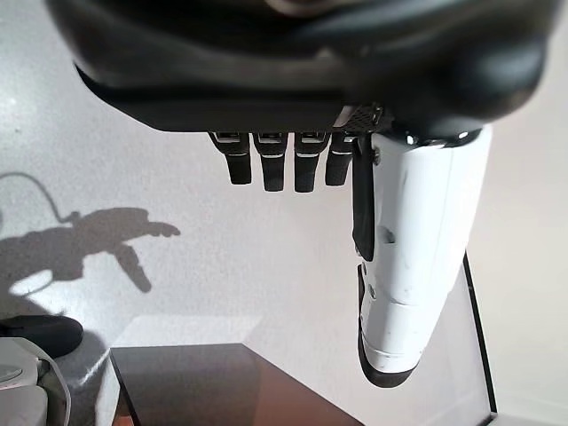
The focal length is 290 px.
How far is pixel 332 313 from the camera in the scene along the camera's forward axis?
2.900 ft

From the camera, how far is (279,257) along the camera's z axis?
80.6 centimetres

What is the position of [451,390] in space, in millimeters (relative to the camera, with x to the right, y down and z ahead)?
(680, 774, 1221)

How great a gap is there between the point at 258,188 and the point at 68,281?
0.472 m

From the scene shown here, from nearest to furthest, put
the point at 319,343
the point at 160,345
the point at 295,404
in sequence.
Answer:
the point at 295,404 → the point at 160,345 → the point at 319,343

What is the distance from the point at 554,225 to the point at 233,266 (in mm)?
1392

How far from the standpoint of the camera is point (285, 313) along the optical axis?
77.7 centimetres

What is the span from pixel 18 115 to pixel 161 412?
1.852 ft

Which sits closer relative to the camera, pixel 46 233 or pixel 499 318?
pixel 46 233

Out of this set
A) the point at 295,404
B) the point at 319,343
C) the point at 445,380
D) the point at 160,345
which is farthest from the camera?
the point at 445,380

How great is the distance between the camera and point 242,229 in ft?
2.479

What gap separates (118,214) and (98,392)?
12.50 inches

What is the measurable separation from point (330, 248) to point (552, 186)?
1.070 meters

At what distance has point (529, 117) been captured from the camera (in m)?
1.289

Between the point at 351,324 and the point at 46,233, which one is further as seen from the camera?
the point at 351,324

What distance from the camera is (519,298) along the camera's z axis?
4.428 feet

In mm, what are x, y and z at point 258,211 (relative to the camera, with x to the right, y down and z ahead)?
(-92, 7, 802)

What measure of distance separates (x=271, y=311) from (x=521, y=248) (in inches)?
50.36

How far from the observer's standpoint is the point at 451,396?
121.0 cm

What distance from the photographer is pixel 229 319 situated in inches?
26.60

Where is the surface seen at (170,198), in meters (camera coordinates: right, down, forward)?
(-0.275, -0.025, 0.656)

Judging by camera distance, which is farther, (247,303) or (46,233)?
(247,303)

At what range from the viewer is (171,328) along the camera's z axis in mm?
592
